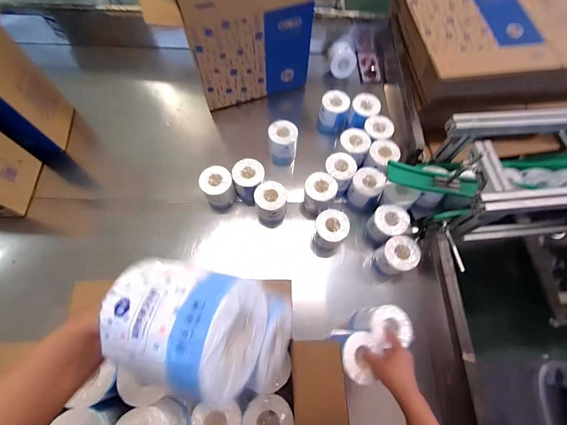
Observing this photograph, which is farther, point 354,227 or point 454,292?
point 354,227

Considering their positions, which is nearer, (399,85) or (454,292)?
(454,292)

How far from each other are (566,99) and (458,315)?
1010mm

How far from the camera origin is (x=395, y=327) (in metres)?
0.643

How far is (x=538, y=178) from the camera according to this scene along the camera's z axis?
846 mm

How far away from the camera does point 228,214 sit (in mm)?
978

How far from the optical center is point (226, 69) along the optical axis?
0.977 m

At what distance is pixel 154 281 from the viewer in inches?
9.17

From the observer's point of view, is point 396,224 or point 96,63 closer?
point 396,224

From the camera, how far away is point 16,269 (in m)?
0.943

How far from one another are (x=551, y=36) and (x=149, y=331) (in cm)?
155.3

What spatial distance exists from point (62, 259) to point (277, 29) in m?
1.065

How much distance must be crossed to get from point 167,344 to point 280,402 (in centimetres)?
46.2

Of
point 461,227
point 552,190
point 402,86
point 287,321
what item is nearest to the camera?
point 287,321

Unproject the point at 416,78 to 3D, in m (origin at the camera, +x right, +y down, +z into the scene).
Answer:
(0.477, -0.481, 1.016)

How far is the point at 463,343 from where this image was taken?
26.56 inches

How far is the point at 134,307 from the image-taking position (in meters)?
0.223

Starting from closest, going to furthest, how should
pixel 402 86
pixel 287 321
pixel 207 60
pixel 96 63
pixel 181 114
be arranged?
pixel 287 321
pixel 207 60
pixel 402 86
pixel 181 114
pixel 96 63

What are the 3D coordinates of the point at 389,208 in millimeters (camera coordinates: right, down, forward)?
(319, -11, 853)

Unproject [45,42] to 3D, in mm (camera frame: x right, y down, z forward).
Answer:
(-976, -696, 1165)

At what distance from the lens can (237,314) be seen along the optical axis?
0.224m

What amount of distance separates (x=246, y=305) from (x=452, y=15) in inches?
49.33

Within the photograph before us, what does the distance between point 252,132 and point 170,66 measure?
0.888 m
